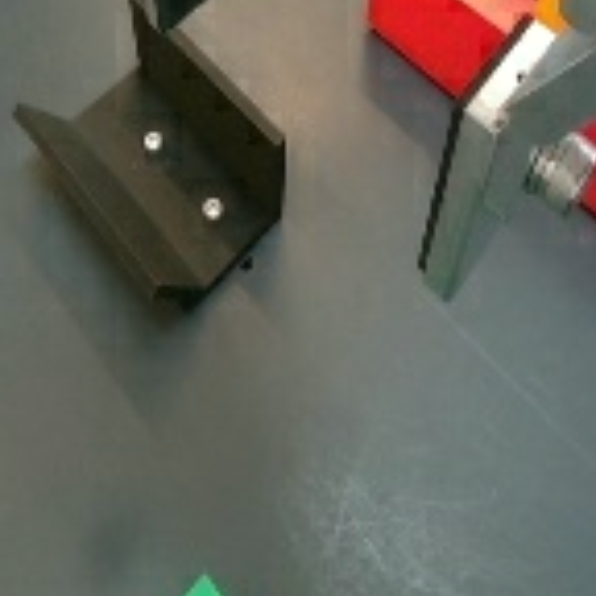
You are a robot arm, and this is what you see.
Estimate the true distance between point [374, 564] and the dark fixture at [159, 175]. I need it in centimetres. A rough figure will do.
19 centimetres.

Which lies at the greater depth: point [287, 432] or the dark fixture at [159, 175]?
The dark fixture at [159, 175].

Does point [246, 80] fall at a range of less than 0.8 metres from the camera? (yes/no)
Yes.

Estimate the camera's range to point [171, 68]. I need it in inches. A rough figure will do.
14 inches.

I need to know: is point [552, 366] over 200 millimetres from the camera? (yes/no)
Yes.

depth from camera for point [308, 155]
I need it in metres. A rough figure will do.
0.38 metres.

